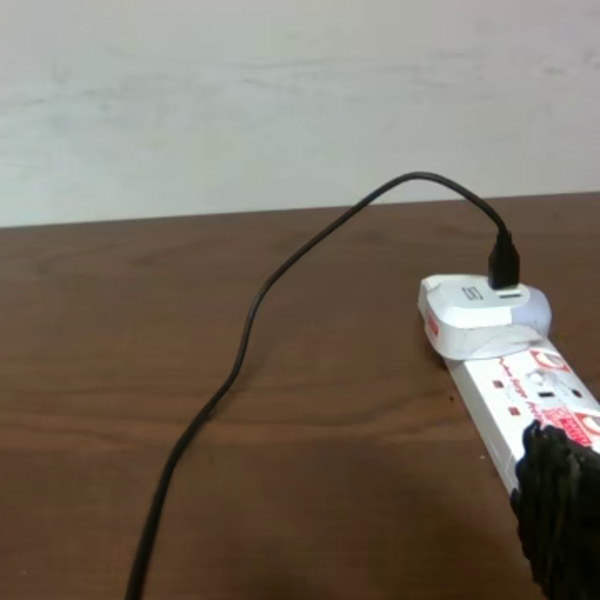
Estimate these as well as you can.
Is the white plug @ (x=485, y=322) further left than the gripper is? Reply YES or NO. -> NO
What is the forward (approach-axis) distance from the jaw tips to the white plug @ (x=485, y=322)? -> roughly 8.3 inches
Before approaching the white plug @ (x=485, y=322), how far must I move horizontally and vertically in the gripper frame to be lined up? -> 5.7 inches right and 2.9 inches down
